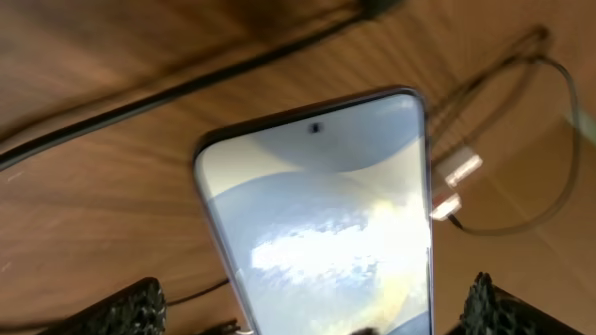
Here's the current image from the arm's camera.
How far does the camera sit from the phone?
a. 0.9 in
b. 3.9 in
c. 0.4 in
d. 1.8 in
b
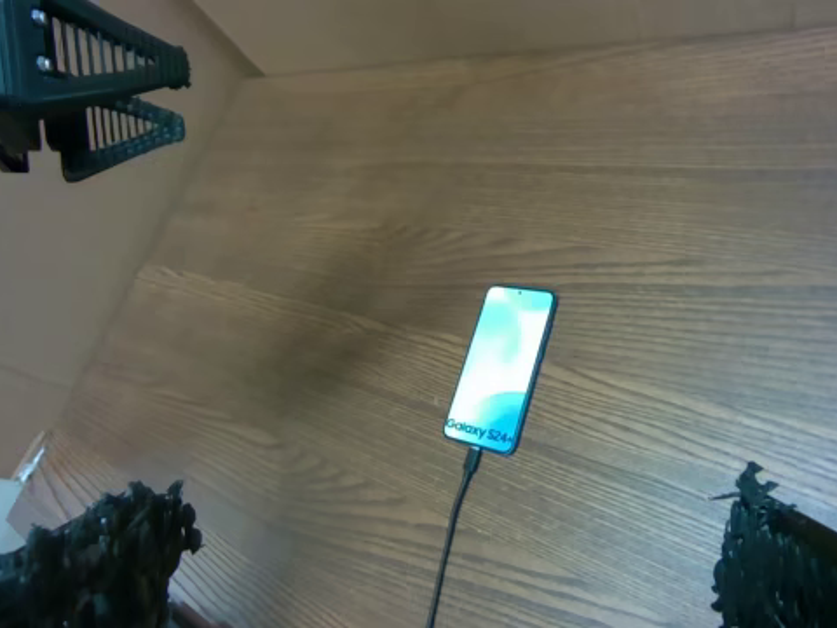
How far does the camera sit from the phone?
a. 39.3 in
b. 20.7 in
b
